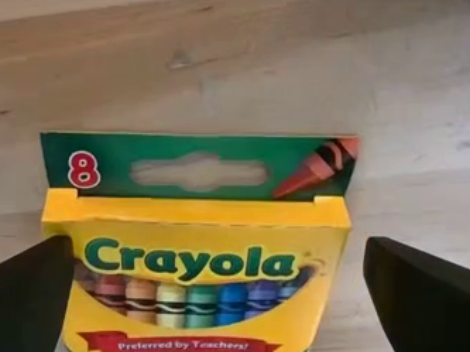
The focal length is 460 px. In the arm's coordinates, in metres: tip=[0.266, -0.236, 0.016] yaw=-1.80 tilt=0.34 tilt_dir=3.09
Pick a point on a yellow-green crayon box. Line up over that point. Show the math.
Yellow-green crayon box: pixel (209, 256)
Going straight down, the gripper lands at: (219, 255)
Offset right in the picture ≈ -0.003 m
Offset up in the picture ≈ 0.004 m
Picture right, in the arm's axes = (cos(yaw), sin(yaw)) = (cos(-1.80), sin(-1.80)) = (-0.227, -0.974)
Picture up, in the arm's axes = (-sin(yaw), cos(yaw)) = (0.974, -0.227)
Move = offset right * picture right + offset up * picture up = -0.003 * (-0.227, -0.974) + 0.004 * (0.974, -0.227) = (0.005, 0.002) m
Goal = tip + move = (0.266, -0.236) + (0.005, 0.002) = (0.271, -0.234) m
Distance to move = sqrt(0.005^2 + 0.002^2) = 0.005 m
Lined up before the move (within 0.02 m)? 0.005 < 0.02, so yes
